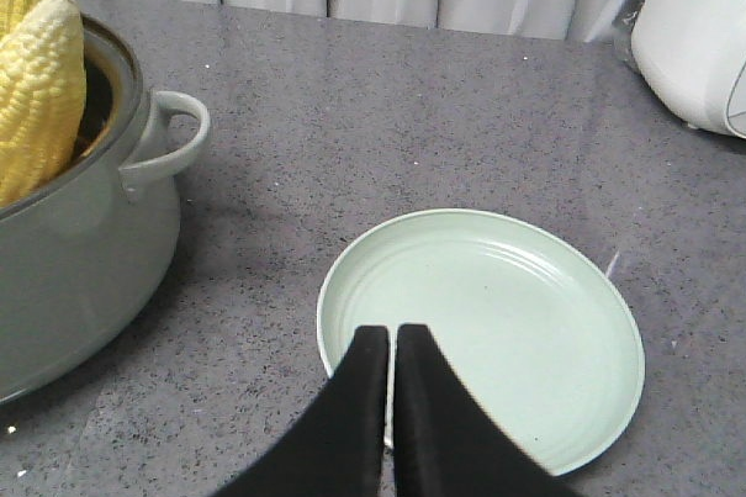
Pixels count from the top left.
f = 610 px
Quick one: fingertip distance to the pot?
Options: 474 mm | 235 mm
235 mm
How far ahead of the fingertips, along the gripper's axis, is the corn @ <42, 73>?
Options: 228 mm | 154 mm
154 mm
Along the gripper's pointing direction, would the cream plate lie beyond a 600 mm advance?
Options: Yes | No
No
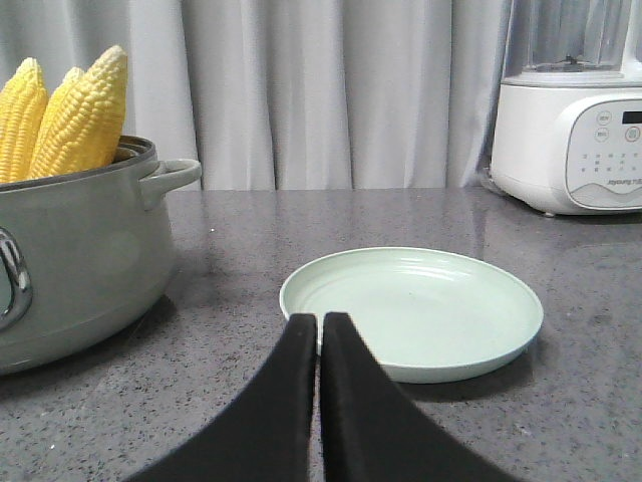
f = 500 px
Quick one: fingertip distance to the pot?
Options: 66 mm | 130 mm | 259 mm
259 mm
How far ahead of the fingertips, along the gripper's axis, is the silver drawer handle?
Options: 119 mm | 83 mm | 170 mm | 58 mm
170 mm
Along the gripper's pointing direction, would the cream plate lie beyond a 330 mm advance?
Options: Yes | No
No
